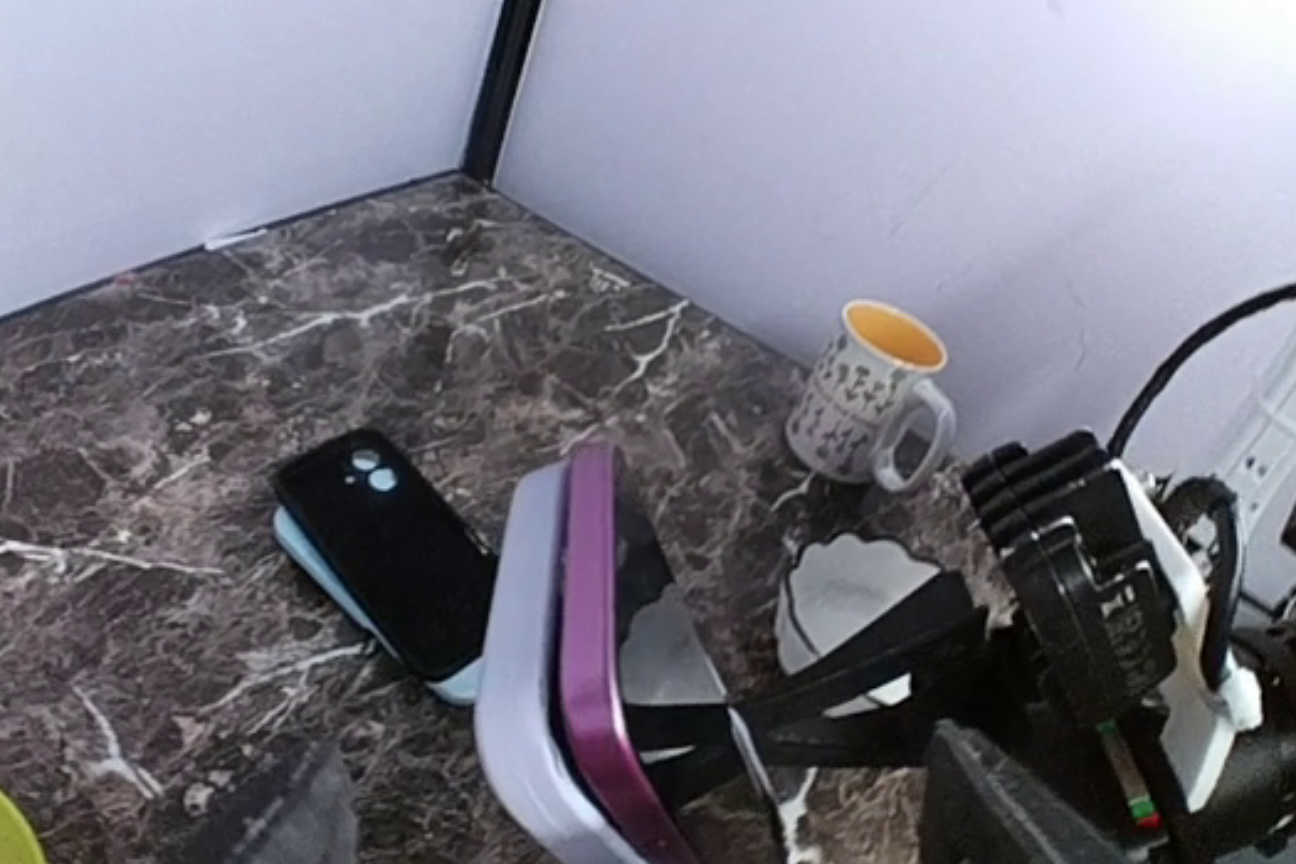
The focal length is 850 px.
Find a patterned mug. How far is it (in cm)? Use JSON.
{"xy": [867, 398], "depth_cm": 59.4}
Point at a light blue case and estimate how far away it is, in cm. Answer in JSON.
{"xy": [290, 546], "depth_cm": 42.0}
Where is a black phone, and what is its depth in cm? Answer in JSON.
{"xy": [401, 549], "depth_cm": 43.0}
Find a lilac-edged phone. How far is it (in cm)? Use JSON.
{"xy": [531, 781], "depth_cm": 10.0}
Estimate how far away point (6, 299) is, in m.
0.519
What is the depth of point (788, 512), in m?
0.594
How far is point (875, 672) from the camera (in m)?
0.198
